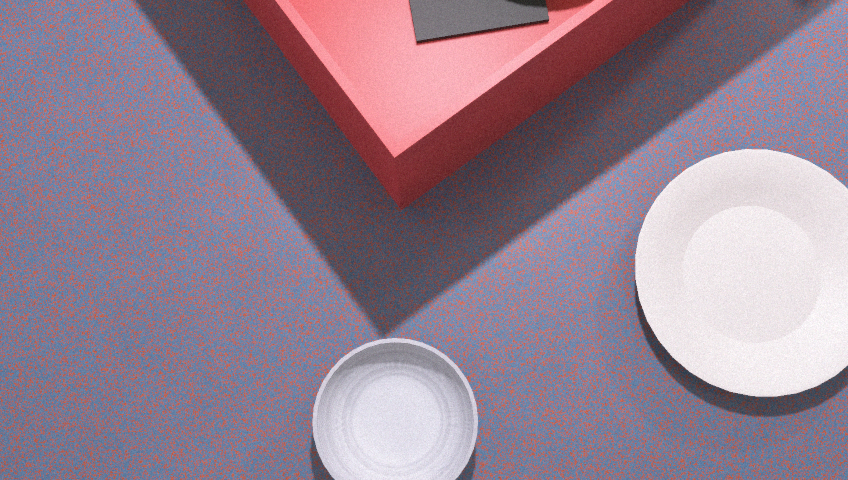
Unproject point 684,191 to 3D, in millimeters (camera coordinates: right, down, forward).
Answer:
(194, -36, 761)

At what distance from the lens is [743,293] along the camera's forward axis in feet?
2.501

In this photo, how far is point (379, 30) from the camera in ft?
2.612

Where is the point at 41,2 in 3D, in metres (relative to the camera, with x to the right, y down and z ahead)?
(-0.301, -0.187, 0.804)

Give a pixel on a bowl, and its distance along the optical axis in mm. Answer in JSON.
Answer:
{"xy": [395, 414], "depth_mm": 749}

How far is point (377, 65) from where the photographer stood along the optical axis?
0.792 metres

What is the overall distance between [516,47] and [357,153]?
0.488 feet

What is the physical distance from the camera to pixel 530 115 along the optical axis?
785 millimetres

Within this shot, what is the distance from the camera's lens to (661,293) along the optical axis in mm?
753

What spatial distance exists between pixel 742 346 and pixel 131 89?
1.650 ft

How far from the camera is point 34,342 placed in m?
0.762

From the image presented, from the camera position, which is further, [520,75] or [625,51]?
[625,51]

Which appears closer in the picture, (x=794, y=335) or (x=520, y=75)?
(x=520, y=75)

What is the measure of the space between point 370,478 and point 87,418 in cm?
21.4

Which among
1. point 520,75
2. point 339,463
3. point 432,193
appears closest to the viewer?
point 520,75

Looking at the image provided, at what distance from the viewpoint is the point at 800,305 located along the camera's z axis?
76.1 cm

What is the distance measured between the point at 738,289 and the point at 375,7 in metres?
0.351

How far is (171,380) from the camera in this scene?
0.757 metres
